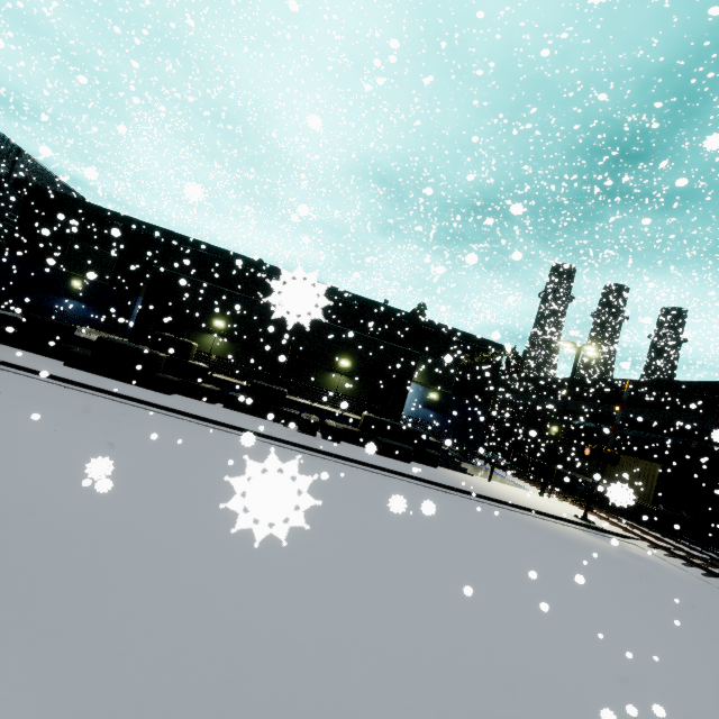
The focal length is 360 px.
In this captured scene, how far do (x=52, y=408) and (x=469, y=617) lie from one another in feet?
41.9

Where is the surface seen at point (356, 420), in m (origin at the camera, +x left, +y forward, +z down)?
(0.17, 21.16, 3.60)

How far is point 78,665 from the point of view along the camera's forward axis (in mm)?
3490

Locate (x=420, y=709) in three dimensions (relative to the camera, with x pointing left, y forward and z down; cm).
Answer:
(-71, 419, 408)

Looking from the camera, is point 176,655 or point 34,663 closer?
point 34,663

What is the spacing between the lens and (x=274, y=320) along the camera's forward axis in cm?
2231

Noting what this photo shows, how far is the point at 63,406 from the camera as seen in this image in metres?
11.7

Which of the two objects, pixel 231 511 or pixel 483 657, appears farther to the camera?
pixel 231 511

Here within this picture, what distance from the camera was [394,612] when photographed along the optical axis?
5.96 meters

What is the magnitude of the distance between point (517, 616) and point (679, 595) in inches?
354

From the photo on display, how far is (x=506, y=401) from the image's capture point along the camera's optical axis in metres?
50.2

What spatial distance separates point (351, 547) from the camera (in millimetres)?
7863

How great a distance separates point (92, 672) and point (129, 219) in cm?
3218

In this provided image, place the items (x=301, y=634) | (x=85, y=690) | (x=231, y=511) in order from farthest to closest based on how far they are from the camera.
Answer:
(x=231, y=511) → (x=301, y=634) → (x=85, y=690)

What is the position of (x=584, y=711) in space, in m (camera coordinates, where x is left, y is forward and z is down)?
(-3.15, 5.02, 4.92)

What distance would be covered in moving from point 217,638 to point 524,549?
34.0 ft

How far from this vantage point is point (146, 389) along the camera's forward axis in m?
17.7

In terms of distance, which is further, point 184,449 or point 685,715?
point 184,449

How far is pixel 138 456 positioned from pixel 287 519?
4354 mm

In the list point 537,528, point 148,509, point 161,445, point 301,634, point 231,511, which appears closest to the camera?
point 301,634

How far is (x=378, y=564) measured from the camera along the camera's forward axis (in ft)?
24.5

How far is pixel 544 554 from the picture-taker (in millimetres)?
11672

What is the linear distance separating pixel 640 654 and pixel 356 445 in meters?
14.2
